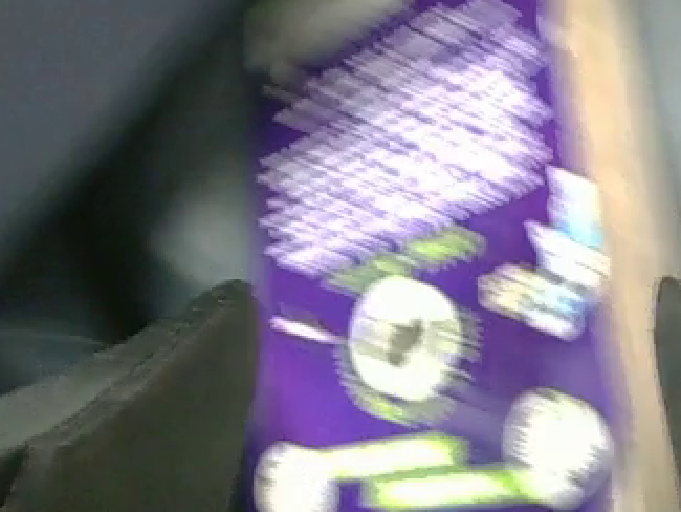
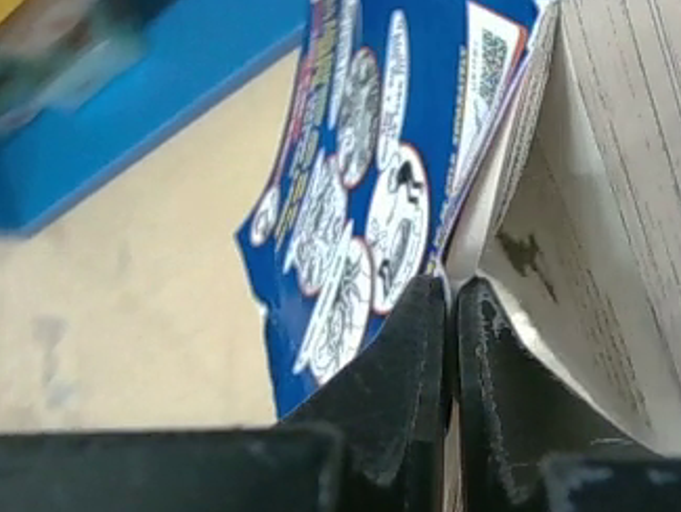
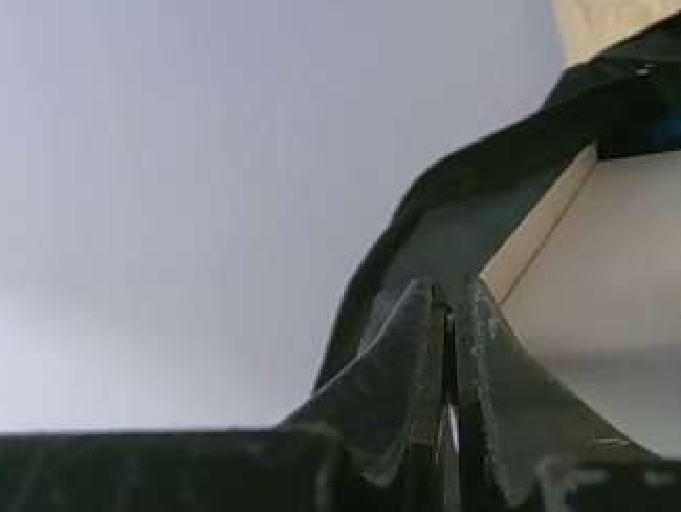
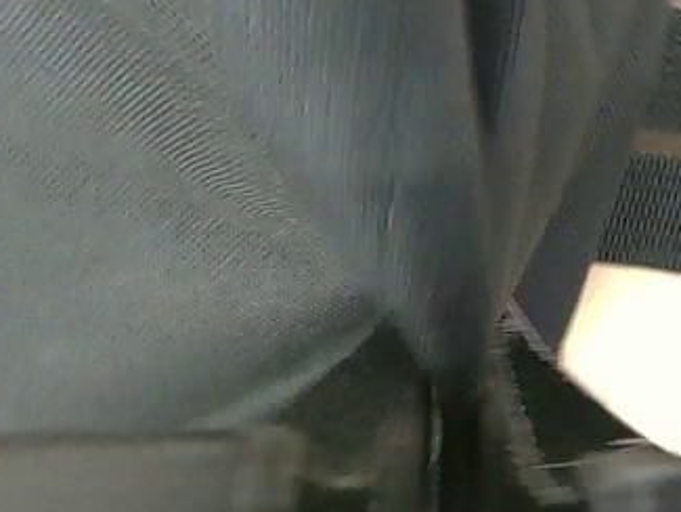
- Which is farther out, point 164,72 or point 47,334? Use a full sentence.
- Between point 164,72 and point 47,334, the one lying at greater depth is point 47,334.
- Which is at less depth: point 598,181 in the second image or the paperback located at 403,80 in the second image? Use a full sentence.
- Between point 598,181 in the second image and the paperback located at 403,80 in the second image, the one closer to the camera is point 598,181 in the second image.
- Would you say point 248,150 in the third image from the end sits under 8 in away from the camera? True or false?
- False.
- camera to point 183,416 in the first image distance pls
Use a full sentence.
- Point 183,416 in the first image appears at a camera distance of 5 in.
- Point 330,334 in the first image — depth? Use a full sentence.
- Point 330,334 in the first image sits 9 in from the camera.
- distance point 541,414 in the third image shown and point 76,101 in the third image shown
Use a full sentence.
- The vector from point 541,414 in the third image shown to point 76,101 in the third image shown has a length of 32 in.
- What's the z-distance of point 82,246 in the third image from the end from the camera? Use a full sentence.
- Point 82,246 in the third image from the end appears at a camera distance of 20 in.
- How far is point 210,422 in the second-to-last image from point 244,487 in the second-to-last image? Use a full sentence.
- Going straight from point 210,422 in the second-to-last image to point 244,487 in the second-to-last image covers 31 in.
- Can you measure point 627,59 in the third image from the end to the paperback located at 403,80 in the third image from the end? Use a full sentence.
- In the real scene, point 627,59 in the third image from the end and the paperback located at 403,80 in the third image from the end are separated by 2 in, point to point.
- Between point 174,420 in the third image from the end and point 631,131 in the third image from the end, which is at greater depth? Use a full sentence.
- Ranking point 174,420 in the third image from the end and point 631,131 in the third image from the end by depth, the farther comes out as point 174,420 in the third image from the end.
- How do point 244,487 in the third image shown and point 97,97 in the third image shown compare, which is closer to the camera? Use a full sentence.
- Of point 244,487 in the third image shown and point 97,97 in the third image shown, nearest the camera position is point 244,487 in the third image shown.
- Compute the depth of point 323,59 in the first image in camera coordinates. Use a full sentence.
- The distance between the lens and point 323,59 in the first image is 10 in.
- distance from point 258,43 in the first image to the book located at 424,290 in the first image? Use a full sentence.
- The segment joining point 258,43 in the first image and the book located at 424,290 in the first image has a length of 5 in.
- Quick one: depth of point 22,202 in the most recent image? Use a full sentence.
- The distance between the camera and point 22,202 in the most recent image comes out to 8 in.
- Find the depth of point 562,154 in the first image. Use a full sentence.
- Along the camera's viewing axis, point 562,154 in the first image is 7 in out.
